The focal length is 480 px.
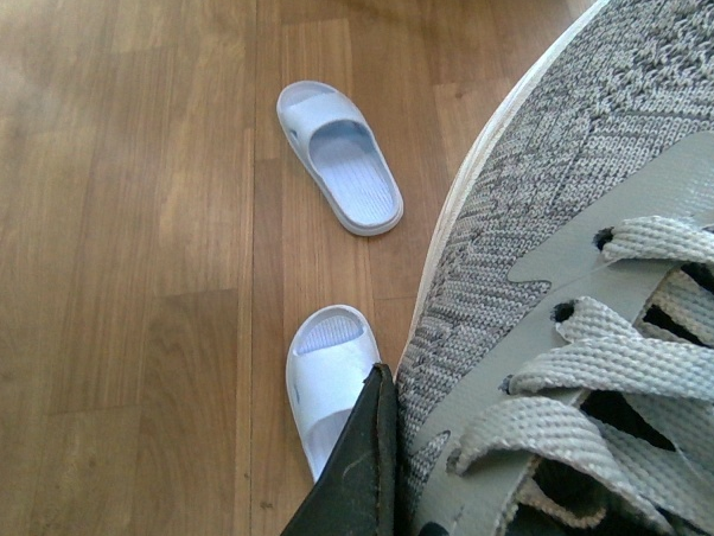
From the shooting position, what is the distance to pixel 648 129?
84 millimetres

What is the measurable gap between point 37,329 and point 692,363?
710mm

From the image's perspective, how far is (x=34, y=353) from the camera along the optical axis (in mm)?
589

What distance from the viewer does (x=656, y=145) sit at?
0.267 ft

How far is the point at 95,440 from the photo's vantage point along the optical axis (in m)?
0.54

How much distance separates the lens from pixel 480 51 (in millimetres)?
682

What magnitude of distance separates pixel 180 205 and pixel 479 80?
1.455ft

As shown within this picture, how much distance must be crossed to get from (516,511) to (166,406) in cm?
55.7

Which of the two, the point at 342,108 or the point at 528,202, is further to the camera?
the point at 342,108

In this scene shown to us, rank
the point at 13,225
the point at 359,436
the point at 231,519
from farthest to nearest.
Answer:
the point at 13,225, the point at 231,519, the point at 359,436

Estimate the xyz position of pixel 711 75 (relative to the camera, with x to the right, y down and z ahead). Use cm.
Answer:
(6.2, -3.3, 8.3)

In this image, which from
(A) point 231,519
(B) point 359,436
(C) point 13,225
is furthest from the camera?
(C) point 13,225

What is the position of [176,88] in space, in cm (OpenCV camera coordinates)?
(-27.2, -27.0, 71.1)

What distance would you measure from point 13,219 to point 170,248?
254mm

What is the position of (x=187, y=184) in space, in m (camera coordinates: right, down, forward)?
(-0.231, -0.114, 0.646)

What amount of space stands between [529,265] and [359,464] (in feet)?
0.14

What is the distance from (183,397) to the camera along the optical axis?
0.55 metres

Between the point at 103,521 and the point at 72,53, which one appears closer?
the point at 103,521

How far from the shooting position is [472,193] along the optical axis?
107 mm

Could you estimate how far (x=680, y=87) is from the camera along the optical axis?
0.280ft

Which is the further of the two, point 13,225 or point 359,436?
point 13,225

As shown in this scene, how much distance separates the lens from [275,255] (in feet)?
1.95

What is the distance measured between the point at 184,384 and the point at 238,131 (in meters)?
0.35
